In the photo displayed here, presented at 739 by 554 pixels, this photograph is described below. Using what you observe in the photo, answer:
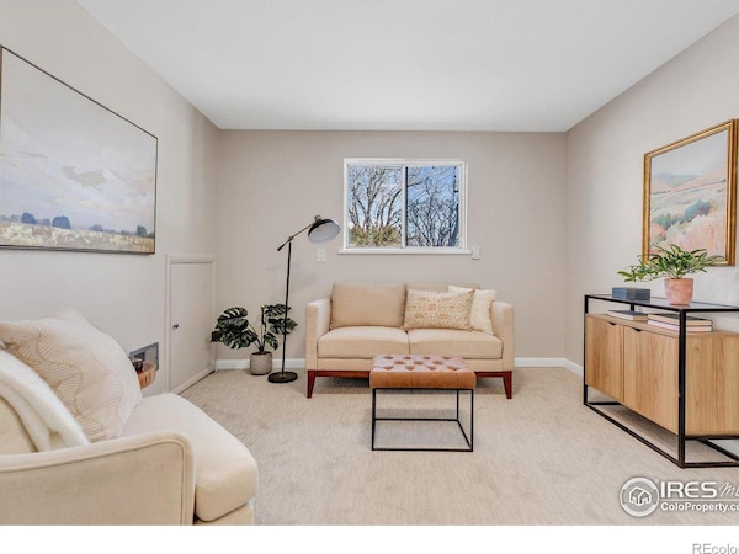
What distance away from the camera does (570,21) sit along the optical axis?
2.31 meters

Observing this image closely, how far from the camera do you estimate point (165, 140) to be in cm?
315

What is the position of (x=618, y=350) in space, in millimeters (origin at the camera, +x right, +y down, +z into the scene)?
(1587, 466, 2657)

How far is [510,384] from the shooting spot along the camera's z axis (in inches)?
127

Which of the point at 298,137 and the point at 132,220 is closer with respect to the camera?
the point at 132,220

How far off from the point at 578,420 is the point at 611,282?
1.24 meters

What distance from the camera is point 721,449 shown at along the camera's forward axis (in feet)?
7.35

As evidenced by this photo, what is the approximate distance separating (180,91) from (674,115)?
3521 millimetres

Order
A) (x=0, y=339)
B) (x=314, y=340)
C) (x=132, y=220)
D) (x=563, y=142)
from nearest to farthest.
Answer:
(x=0, y=339)
(x=132, y=220)
(x=314, y=340)
(x=563, y=142)

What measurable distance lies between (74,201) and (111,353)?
986 mm

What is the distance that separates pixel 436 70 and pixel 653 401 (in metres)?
2.46

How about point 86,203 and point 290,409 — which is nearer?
point 86,203

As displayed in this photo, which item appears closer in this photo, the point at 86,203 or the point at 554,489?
the point at 554,489

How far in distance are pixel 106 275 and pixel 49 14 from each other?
130cm

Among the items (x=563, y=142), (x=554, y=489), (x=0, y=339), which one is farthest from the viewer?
(x=563, y=142)

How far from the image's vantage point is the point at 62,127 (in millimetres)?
2042

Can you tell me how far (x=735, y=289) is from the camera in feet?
7.21

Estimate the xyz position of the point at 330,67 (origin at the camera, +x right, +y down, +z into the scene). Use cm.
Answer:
(-26, -142, 287)

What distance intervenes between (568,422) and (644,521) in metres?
1.09

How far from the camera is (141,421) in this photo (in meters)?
1.61

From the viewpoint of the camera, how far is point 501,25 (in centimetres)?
236

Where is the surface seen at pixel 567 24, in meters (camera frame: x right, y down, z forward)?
(1.10, -1.41, 2.34)

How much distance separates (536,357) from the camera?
4.22 meters
